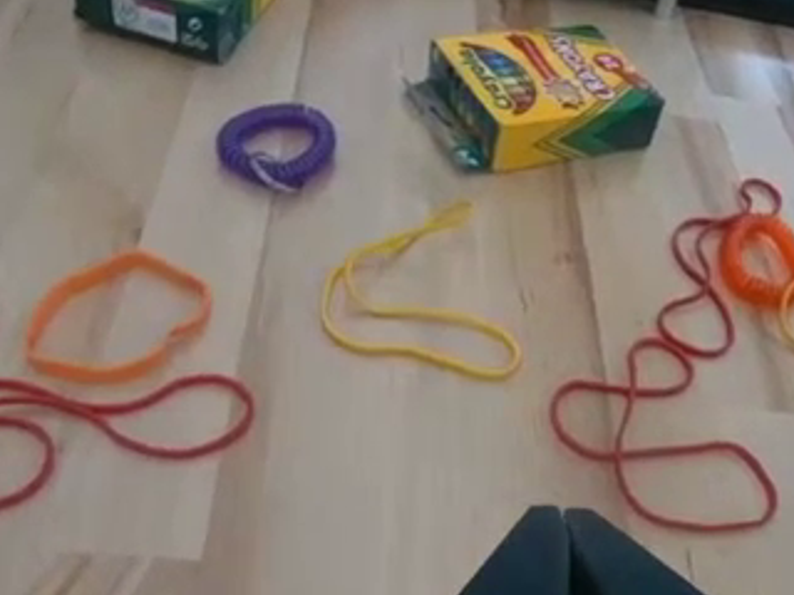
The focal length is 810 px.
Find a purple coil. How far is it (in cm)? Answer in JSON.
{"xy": [269, 172], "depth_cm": 34.5}
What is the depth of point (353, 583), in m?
0.249
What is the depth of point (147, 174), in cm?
33.4
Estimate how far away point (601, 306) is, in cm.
34.4
